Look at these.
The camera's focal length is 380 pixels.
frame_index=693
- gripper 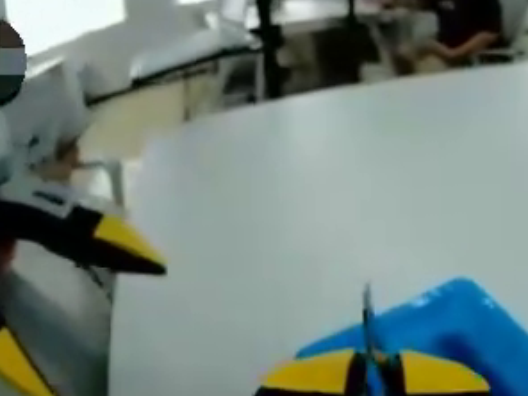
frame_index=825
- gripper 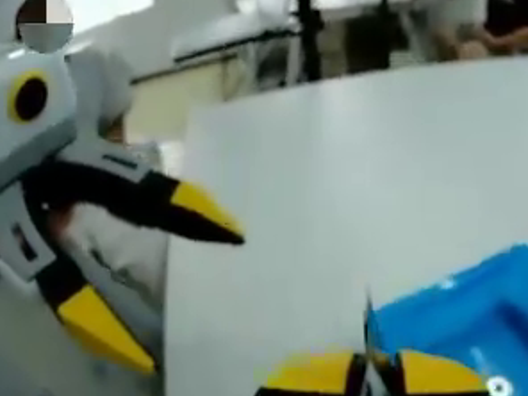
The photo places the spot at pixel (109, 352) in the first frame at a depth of 28.7 centimetres.
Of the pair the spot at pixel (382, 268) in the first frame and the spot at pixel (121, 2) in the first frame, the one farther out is the spot at pixel (121, 2) in the first frame.
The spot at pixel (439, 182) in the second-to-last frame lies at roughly 39.7 centimetres from the camera.
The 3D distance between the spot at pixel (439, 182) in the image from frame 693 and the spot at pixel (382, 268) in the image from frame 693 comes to 15.4 centimetres.
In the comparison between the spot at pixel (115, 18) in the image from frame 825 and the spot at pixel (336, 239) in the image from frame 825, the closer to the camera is the spot at pixel (336, 239) in the image from frame 825.
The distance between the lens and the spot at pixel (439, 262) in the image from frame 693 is 29.8 centimetres.
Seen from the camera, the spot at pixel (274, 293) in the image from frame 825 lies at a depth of 30.4 centimetres.
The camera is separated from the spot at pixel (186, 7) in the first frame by 361.1 centimetres.
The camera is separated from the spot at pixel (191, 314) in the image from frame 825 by 30.2 centimetres.
